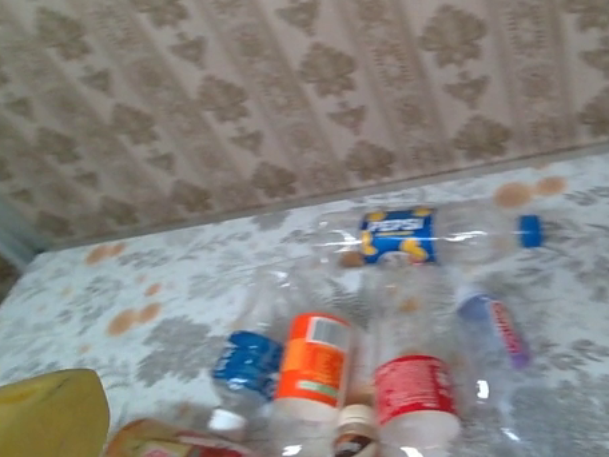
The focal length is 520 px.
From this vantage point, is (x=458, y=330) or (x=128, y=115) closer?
(x=458, y=330)

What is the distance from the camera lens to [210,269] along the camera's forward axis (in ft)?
2.247

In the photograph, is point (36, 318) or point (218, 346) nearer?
point (218, 346)

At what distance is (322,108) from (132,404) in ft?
1.264

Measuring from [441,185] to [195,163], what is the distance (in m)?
0.335

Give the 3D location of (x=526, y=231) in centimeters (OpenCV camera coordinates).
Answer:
(20.0, 0.3, 45.2)

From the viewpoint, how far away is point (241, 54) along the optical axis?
0.580 meters

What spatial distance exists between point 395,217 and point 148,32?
0.344 metres

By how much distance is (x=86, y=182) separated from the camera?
809 mm

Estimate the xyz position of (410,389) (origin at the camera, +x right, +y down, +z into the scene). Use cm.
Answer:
(7.8, 11.7, 38.4)

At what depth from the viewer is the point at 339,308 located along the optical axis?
1.795ft

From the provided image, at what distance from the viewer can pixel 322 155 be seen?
2.178ft

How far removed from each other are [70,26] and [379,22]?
0.355 metres

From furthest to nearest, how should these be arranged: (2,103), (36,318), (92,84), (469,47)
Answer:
(36,318) > (2,103) > (92,84) > (469,47)

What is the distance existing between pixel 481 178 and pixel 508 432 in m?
0.287

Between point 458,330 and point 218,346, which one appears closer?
point 458,330

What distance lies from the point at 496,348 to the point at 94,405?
0.356m

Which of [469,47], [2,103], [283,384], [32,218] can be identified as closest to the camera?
[283,384]

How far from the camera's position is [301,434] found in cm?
42.7

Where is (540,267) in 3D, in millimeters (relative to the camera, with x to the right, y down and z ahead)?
(220, 37, 470)

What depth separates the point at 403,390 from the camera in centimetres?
38.6

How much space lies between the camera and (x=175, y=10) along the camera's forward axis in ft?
1.828

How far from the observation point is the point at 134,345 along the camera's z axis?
2.131 ft
